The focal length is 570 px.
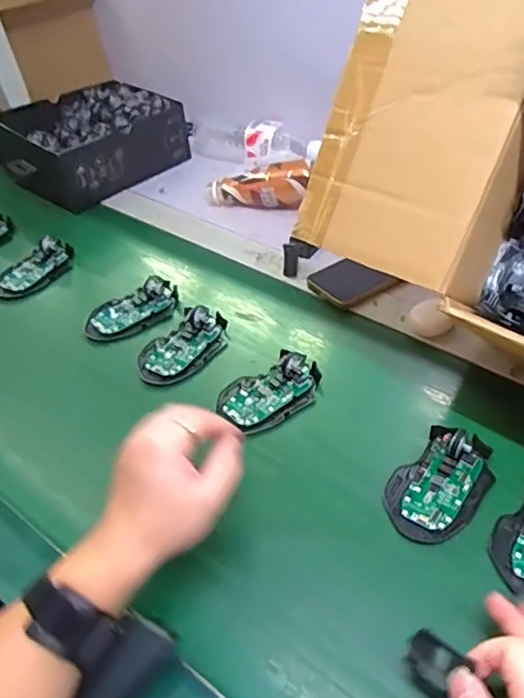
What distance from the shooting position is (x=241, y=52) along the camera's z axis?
4.045ft

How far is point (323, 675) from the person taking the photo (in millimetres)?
379

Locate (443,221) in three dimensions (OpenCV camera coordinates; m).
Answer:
(0.146, -0.101, 0.461)

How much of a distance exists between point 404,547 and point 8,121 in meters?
0.876

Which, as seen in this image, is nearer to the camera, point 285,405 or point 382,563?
point 382,563

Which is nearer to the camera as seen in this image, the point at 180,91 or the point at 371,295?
the point at 371,295

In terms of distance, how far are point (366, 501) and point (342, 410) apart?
0.105 metres

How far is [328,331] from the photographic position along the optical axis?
0.650 m

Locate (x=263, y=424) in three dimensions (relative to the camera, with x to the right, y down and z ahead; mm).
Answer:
(2, 74, 551)

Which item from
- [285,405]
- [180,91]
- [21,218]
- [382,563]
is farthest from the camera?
[180,91]

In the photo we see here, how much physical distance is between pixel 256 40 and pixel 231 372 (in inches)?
34.63

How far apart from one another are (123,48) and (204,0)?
17.4 cm

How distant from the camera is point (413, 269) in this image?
18.82 inches

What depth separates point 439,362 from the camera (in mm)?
614

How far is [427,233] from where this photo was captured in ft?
1.546

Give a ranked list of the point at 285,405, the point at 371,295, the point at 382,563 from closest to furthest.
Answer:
the point at 382,563
the point at 285,405
the point at 371,295

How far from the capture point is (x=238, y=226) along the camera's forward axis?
0.852 m

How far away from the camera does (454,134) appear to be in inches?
17.89

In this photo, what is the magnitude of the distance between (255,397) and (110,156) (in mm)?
494

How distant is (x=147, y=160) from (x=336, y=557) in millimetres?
706

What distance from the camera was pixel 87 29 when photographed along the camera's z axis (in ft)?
3.374

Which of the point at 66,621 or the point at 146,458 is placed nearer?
the point at 66,621

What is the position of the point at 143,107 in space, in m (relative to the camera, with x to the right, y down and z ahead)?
(-0.181, -0.371, 0.951)
